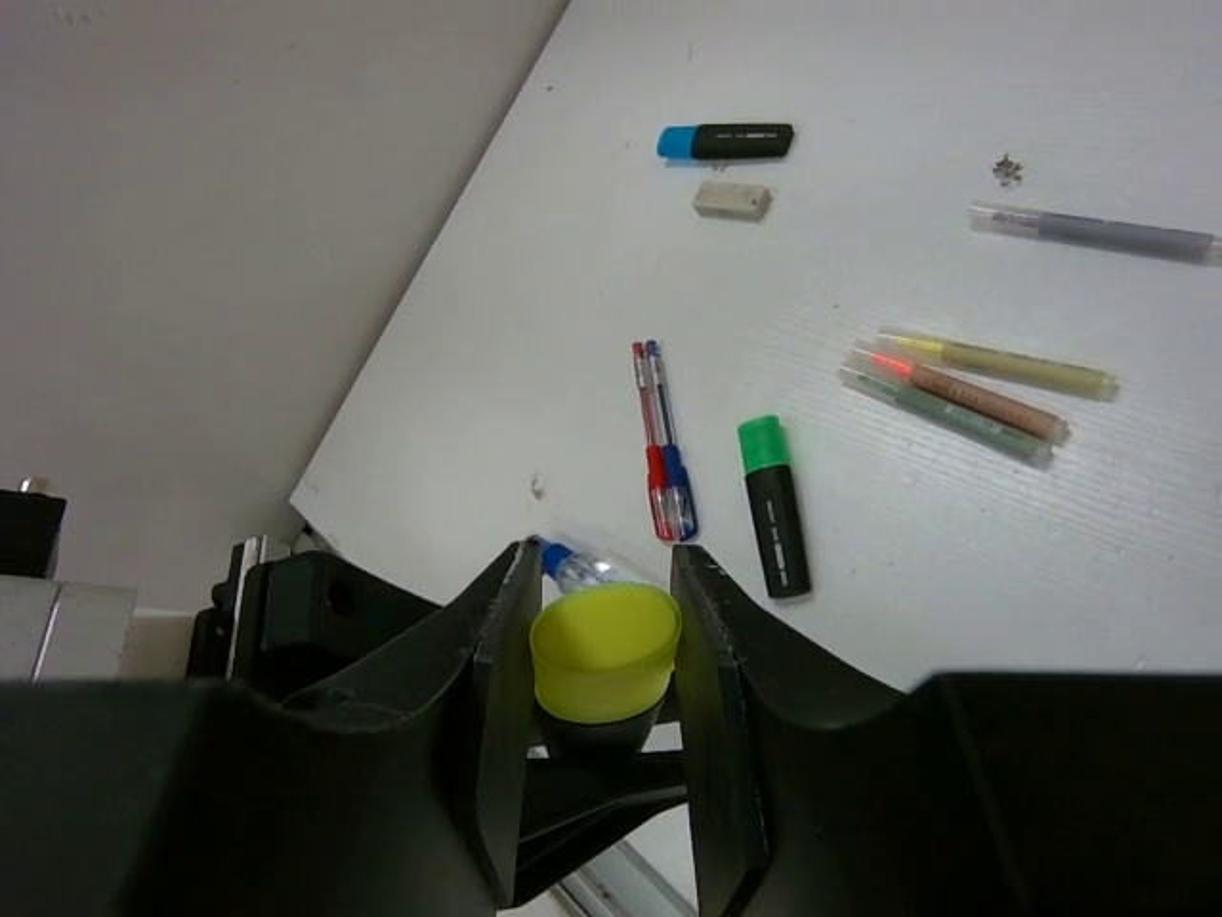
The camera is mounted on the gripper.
**Question:** What does the green-capped highlighter at [774, 505] measure across? [centimetres]
**Answer:** 2.5 centimetres

**Question:** Next, the distance between the yellow cap at [606, 652] and the green-capped highlighter at [774, 505].
1. 32.4 centimetres
2. 15.1 centimetres
**Answer:** 1

**Question:** The green-capped highlighter at [774, 505] — real length?
1. 22.8 centimetres
2. 49.3 centimetres
3. 10.6 centimetres
**Answer:** 3

**Question:** Which has the larger distance to the camera, the green-capped highlighter at [774, 505] or the yellow cap at [606, 652]?
1. the green-capped highlighter
2. the yellow cap
**Answer:** 1

